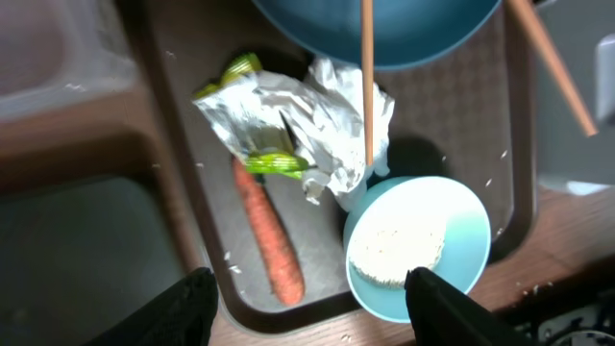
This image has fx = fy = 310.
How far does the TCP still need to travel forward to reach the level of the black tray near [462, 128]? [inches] The black tray near [462, 128]: 7.6 in.
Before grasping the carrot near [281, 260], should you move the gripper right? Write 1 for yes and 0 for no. 0
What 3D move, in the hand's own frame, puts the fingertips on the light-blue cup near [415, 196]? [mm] Move the gripper 87 mm to the right, 57 mm down and 150 mm forward.
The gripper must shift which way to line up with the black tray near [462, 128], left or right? For the black tray near [462, 128], it's right.
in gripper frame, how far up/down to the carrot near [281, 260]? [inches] For the arm to point straight at the carrot near [281, 260], its up/down shift in the gripper frame is 3.7 in down.
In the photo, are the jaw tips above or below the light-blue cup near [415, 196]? The jaw tips appear below the light-blue cup near [415, 196] in the photo.
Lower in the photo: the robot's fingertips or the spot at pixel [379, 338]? In the photo, the spot at pixel [379, 338] appears lower than the robot's fingertips.
